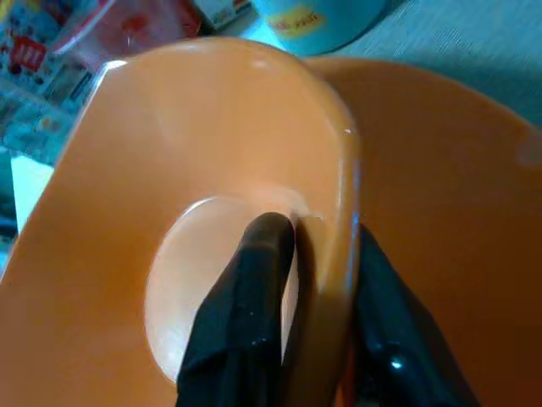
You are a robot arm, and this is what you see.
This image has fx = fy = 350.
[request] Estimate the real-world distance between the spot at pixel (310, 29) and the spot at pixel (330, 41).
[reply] 0.6 in
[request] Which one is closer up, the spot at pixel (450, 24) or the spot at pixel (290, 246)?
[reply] the spot at pixel (290, 246)
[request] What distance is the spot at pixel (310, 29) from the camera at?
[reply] 7.3 in
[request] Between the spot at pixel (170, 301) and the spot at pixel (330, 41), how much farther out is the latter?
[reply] 1.0 in
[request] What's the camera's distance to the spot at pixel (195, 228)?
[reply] 6.7 in
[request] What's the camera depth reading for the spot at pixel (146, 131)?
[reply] 6.7 in
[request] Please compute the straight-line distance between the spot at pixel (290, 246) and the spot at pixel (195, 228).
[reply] 3.8 in
